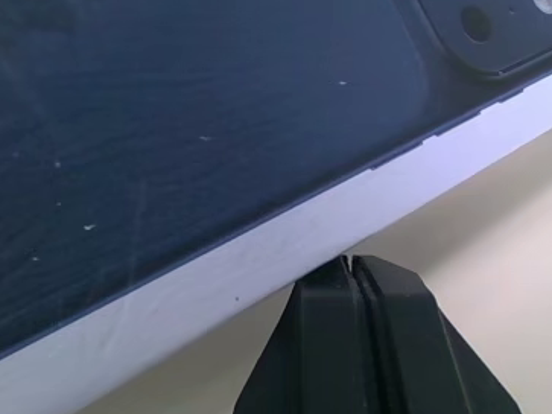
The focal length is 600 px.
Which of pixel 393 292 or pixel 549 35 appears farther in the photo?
pixel 549 35

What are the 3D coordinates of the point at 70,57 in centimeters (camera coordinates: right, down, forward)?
(-2.8, -2.1, 8.4)

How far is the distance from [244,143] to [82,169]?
23 millimetres

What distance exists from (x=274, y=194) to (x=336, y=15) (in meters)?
0.034

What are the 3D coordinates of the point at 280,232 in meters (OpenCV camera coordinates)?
(0.001, 0.004, 0.087)

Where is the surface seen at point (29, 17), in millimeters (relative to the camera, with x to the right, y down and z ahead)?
(-33, -26, 83)

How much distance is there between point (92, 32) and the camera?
0.282 feet

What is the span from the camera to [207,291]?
0.081m

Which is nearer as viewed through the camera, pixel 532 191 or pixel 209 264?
pixel 209 264

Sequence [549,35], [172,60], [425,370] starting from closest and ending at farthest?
[425,370] → [172,60] → [549,35]

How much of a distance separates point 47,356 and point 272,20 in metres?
0.060

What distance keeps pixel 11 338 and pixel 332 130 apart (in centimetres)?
5.5

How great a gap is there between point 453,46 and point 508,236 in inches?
2.26

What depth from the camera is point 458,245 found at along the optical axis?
13.9 cm

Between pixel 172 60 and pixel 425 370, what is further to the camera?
pixel 172 60

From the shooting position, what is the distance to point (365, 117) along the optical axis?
99 millimetres

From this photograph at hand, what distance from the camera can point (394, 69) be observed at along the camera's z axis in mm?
104

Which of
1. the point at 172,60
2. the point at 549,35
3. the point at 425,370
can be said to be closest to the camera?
the point at 425,370

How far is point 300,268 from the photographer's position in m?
0.086

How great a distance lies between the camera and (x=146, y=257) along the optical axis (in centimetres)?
8.1

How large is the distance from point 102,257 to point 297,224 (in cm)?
2.8

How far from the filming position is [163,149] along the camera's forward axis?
86mm

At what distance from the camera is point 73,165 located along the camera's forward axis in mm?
82
